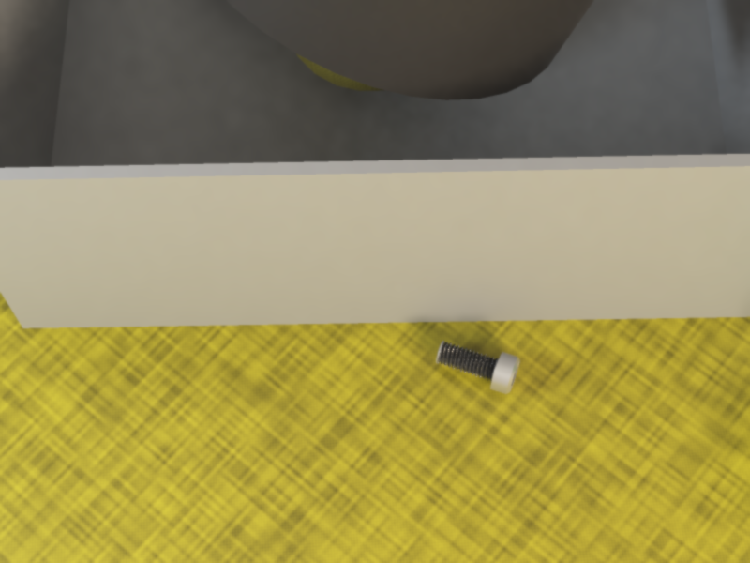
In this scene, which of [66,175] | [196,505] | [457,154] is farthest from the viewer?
[457,154]

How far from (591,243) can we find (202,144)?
0.188m

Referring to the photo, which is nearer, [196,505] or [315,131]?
[196,505]

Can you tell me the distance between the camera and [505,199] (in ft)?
1.598

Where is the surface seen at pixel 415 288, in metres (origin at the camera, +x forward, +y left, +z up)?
(0.550, -0.016, -0.003)

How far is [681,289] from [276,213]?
6.53 inches

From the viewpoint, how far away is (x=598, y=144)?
0.609 m

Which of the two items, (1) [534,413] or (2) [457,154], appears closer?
(1) [534,413]

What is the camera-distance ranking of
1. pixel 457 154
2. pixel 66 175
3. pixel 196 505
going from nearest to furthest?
pixel 66 175
pixel 196 505
pixel 457 154

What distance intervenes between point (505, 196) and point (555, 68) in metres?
0.160

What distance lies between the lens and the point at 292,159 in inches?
24.04

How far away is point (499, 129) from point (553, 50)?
0.093 metres

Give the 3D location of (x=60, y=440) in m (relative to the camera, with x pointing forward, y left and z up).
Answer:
(0.561, 0.124, -0.063)

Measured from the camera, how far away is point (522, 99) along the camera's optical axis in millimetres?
620

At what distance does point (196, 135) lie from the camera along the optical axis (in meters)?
0.618

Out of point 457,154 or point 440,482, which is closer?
point 440,482

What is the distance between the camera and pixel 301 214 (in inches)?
19.54

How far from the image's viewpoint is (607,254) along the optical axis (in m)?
0.525

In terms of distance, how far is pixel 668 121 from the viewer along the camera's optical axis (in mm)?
613

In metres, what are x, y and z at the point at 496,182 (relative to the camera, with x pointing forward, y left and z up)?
(0.477, -0.041, 0.033)

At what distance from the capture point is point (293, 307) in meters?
0.565

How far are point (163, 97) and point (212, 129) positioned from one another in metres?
0.028

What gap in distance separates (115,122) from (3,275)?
0.110 meters
